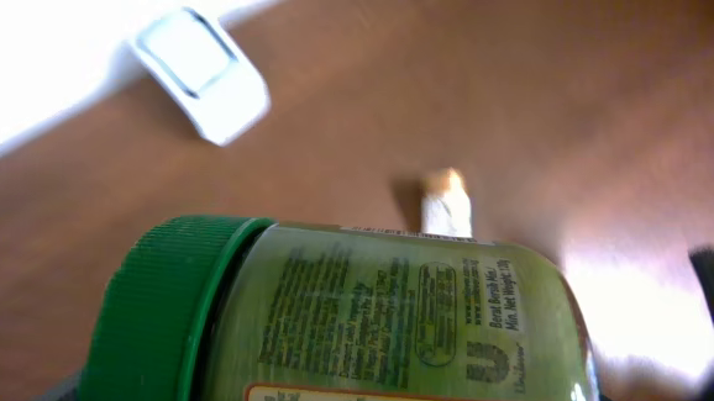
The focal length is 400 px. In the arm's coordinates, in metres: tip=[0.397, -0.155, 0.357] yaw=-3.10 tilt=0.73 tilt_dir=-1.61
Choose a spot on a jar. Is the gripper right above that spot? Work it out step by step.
Jar: at (416, 333)
Where the gripper would land: (315, 364)
Gap right in the picture ≈ 0.014 m
Gap up in the picture ≈ 0.006 m
Picture right, in the arm's axes = (cos(yaw), sin(yaw)) = (cos(-3.10), sin(-3.10)) = (-0.999, -0.042)
Picture up, in the arm's axes = (-sin(yaw), cos(yaw)) = (0.042, -0.999)
Move = gap right × picture right + gap up × picture up = 0.014 × (-0.999, -0.042) + 0.006 × (0.042, -0.999) = (-0.014, -0.007) m
New position = tip + move = (0.397, -0.155) + (-0.014, -0.007) = (0.383, -0.162) m
Length of the move = √((-0.014)² + (-0.007)²) = 0.016 m
Lined up (within 0.02 m)? 0.016 < 0.02, so yes
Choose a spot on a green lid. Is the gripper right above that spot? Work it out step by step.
Green lid: at (159, 333)
Where the gripper would land: (315, 364)
Gap right in the picture ≈ -0.029 m
Gap up in the picture ≈ 0.006 m
Picture right, in the arm's axes = (cos(yaw), sin(yaw)) = (cos(-3.10), sin(-3.10)) = (-0.999, -0.042)
Picture up, in the arm's axes = (-sin(yaw), cos(yaw)) = (0.042, -0.999)
Move = gap right × picture right + gap up × picture up = -0.029 × (-0.999, -0.042) + 0.006 × (0.042, -0.999) = (0.029, -0.005) m
New position = tip + move = (0.397, -0.155) + (0.029, -0.005) = (0.426, -0.160) m
Length of the move = √(0.029² + (-0.005)²) = 0.029 m
Lined up (within 0.02 m)? 0.029 ≥ 0.02, so no
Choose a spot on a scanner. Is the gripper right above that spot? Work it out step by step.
Scanner: at (200, 74)
Where the gripper would land: (315, 364)
Gap right in the picture ≈ -0.113 m
Gap up in the picture ≈ 0.286 m
Picture right, in the arm's axes = (cos(yaw), sin(yaw)) = (cos(-3.10), sin(-3.10)) = (-0.999, -0.042)
Picture up, in the arm's axes = (-sin(yaw), cos(yaw)) = (0.042, -0.999)
Move = gap right × picture right + gap up × picture up = -0.113 × (-0.999, -0.042) + 0.286 × (0.042, -0.999) = (0.125, -0.281) m
New position = tip + move = (0.397, -0.155) + (0.125, -0.281) = (0.522, -0.436) m
Length of the move = √(0.125² + (-0.281)²) = 0.308 m
Lined up (within 0.02 m)? 0.308 ≥ 0.02, so no
